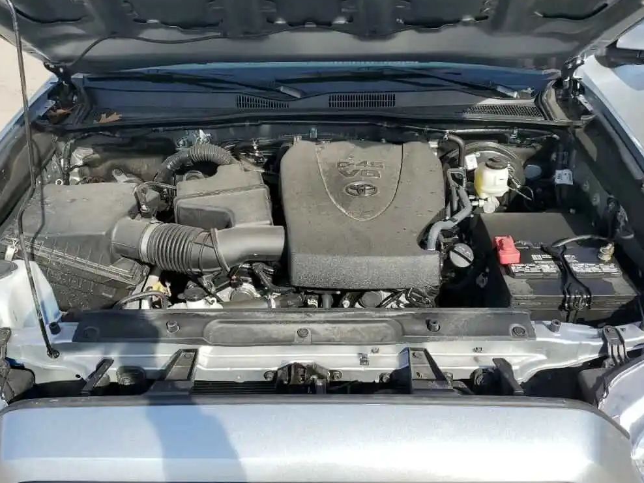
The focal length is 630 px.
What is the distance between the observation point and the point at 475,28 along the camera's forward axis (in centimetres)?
213

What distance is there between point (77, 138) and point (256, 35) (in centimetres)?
76

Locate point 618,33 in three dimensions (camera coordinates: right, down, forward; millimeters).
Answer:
(955, -669, 2047)

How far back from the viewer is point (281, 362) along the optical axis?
59.8 inches

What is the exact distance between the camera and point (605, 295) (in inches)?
67.4

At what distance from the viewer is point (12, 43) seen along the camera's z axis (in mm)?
2111

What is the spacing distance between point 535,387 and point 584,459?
417 mm

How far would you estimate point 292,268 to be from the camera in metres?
1.75

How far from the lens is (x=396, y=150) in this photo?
7.18 feet

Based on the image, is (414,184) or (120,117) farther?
(120,117)

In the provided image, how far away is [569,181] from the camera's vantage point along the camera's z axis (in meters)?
2.29

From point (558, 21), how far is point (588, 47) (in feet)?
0.66

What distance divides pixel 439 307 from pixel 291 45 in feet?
3.73

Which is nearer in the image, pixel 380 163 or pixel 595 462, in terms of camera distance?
pixel 595 462

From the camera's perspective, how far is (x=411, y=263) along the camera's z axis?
5.66 feet

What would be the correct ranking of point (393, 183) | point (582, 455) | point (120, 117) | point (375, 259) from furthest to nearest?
point (120, 117) > point (393, 183) > point (375, 259) > point (582, 455)

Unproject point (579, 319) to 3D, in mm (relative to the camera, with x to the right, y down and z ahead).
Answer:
(716, 218, 1736)

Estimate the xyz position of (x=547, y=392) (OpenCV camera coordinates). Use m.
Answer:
(0.57, 0.39, 1.59)

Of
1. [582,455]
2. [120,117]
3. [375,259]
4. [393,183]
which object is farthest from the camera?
[120,117]

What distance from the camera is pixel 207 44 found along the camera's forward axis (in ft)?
7.41

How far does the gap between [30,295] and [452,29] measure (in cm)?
156

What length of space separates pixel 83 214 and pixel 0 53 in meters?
5.33
